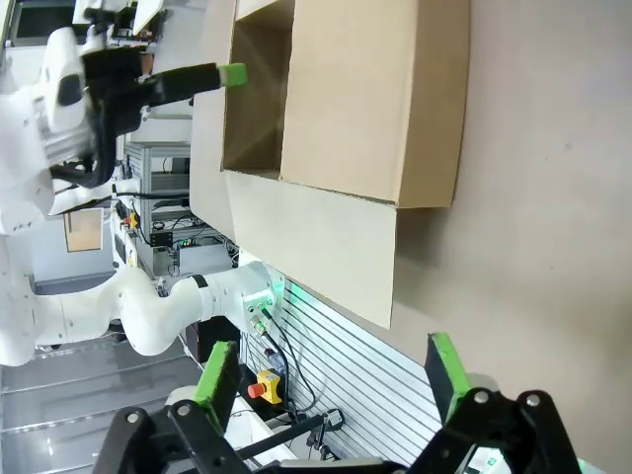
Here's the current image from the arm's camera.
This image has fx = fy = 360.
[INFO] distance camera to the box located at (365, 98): 11.5 inches
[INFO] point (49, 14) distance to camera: 118.4 inches
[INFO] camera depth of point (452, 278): 14.9 inches
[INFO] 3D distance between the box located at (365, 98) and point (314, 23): 3.8 inches
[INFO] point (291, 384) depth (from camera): 36.3 inches
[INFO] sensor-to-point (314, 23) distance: 11.7 inches
